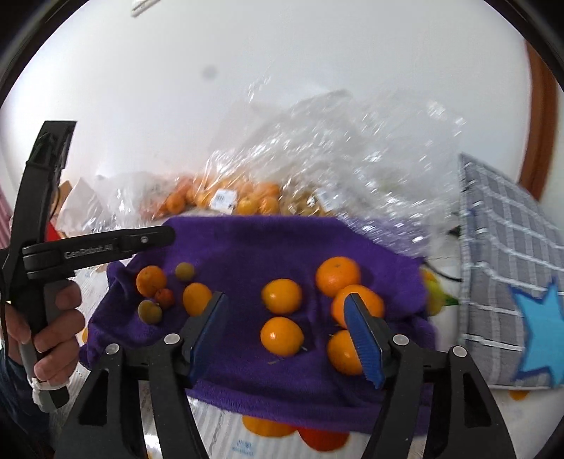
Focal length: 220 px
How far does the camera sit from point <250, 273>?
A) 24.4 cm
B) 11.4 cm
A) 24.4 cm
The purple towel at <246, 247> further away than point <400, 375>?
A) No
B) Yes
B) Yes
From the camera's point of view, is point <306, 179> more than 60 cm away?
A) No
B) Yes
A) No
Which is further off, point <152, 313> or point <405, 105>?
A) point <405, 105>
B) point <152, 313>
B) point <152, 313>
